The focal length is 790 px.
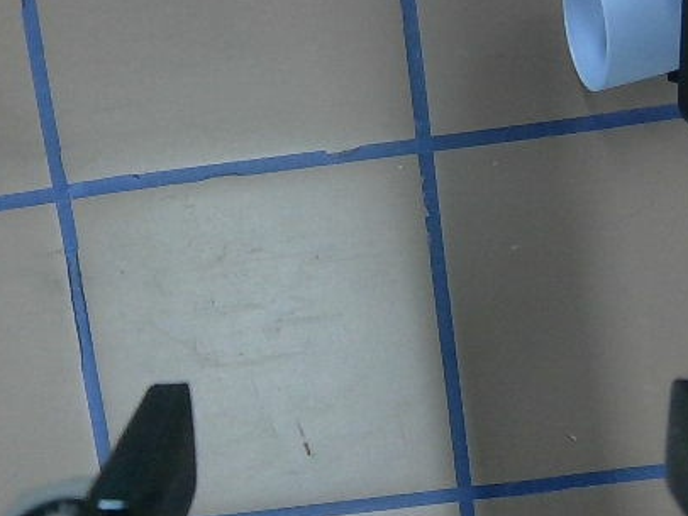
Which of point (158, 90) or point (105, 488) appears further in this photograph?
point (158, 90)

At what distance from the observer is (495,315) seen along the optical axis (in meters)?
0.518

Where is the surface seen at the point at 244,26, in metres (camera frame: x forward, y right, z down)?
(0.492, -0.062, -0.146)

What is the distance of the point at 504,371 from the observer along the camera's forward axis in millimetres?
524

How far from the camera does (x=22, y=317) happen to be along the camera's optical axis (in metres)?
0.535

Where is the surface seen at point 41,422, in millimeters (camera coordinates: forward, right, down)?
(547, -202, 110)

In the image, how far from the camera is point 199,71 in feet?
1.636

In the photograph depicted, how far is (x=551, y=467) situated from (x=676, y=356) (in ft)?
0.364

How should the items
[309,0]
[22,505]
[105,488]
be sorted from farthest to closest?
[22,505], [309,0], [105,488]

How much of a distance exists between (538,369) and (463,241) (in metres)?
0.099

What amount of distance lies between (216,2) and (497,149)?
0.656 feet

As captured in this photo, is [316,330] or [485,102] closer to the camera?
[485,102]

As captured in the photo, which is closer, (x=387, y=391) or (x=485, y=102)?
(x=485, y=102)

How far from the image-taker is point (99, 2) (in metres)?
0.494

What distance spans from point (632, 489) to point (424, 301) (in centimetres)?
19.0

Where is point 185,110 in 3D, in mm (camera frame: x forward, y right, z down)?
(504, -101, -94)

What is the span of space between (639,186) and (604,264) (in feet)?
0.180

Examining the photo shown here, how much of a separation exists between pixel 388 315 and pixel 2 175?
266 millimetres

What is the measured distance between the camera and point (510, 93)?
491mm

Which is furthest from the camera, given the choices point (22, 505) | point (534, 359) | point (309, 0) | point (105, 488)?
point (22, 505)

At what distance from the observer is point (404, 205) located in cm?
50.8

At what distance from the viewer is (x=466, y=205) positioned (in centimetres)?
50.6

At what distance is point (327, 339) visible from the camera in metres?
0.527
